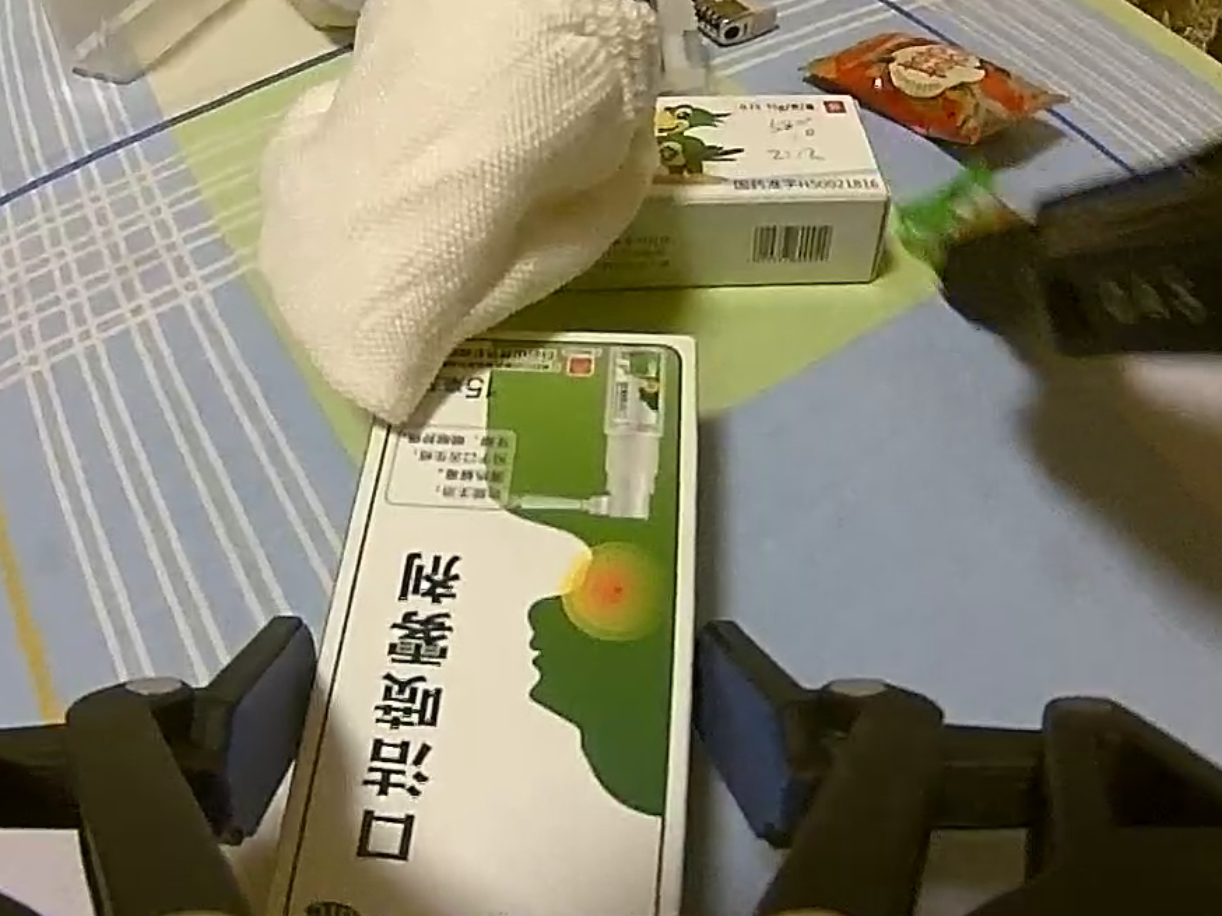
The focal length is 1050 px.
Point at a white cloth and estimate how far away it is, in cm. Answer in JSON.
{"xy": [481, 146], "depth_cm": 16.7}
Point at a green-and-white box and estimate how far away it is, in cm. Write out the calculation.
Pixel: (498, 720)
Edges: (326, 631), (690, 640)
Span in the image = √((690 − 326)² + (640 − 631)²) = 364 px
Actual span ≈ 5.2 cm
Depth = focal length × actual span ÷ span in the image = 1050 × 5.2 ÷ 364 = 15.0 cm
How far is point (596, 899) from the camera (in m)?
0.120
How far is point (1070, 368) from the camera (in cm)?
21.4
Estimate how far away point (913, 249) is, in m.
0.238
